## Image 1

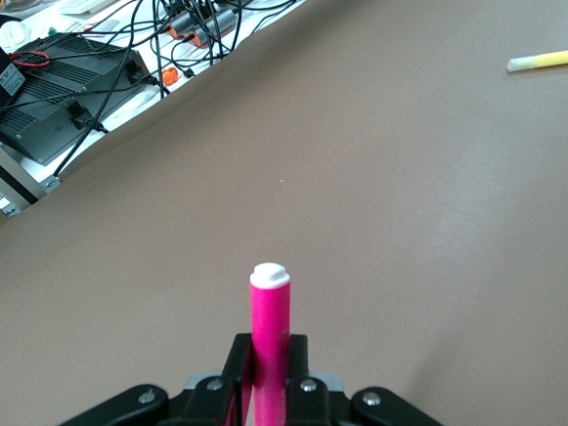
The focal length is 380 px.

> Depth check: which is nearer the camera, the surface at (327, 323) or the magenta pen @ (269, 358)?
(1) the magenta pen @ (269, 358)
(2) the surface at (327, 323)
(1)
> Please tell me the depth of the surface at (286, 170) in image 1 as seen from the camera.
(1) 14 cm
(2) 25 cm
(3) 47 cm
(3)
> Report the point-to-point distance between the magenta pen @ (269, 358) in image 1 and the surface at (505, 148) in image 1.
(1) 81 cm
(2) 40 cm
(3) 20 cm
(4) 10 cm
(2)
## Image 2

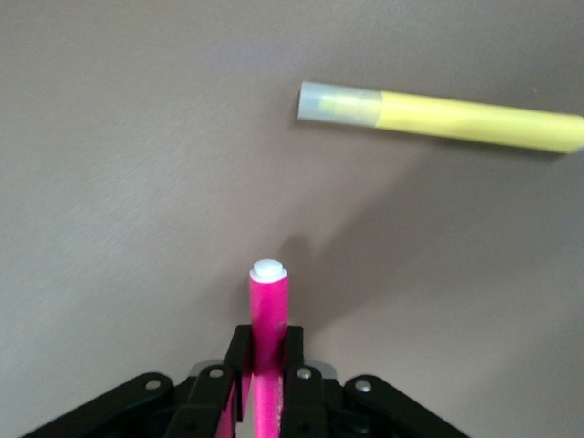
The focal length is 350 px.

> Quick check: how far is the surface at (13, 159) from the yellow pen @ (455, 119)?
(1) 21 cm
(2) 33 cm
(1)
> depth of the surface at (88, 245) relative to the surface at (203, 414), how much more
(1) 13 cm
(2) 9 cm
(2)
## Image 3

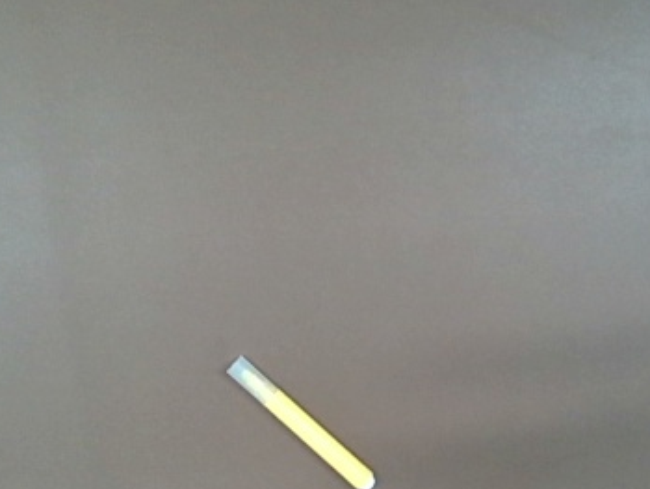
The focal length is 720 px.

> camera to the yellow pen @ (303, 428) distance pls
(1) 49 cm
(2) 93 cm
(1)
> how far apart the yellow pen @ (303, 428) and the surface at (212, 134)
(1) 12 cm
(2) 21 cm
(2)
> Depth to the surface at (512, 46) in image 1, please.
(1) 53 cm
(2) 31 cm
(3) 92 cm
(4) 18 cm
(1)
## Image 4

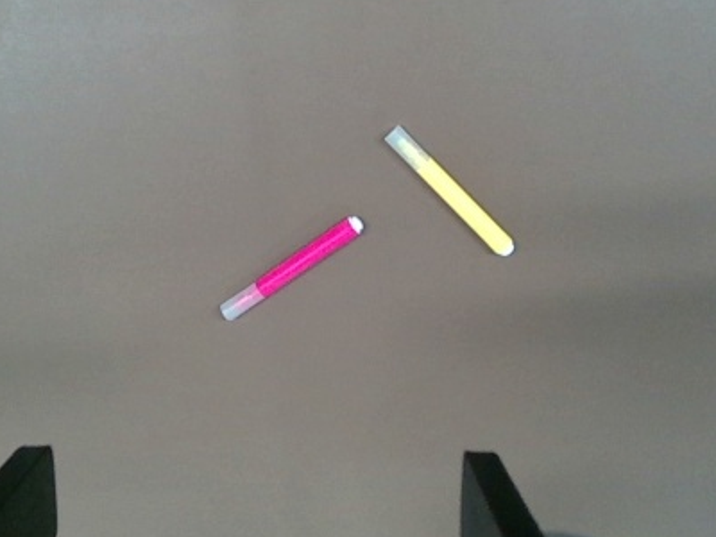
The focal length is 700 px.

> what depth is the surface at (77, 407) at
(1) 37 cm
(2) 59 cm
(2)
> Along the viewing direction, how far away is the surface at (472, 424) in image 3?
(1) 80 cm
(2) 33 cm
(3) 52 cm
(3)
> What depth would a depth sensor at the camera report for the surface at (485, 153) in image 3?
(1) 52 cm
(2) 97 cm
(1)
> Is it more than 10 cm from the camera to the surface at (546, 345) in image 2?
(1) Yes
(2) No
(1)
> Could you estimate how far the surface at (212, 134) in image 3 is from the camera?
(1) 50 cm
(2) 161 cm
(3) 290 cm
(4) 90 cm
(1)
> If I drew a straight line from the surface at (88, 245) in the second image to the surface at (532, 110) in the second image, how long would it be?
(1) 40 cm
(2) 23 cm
(2)
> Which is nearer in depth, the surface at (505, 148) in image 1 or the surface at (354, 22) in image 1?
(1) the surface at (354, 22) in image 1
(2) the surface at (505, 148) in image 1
(2)
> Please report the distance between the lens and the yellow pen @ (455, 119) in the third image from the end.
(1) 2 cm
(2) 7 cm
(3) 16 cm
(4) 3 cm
(3)
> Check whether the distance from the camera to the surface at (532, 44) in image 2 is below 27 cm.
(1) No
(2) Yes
(2)
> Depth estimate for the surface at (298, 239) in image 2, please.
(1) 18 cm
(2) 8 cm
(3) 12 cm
(1)
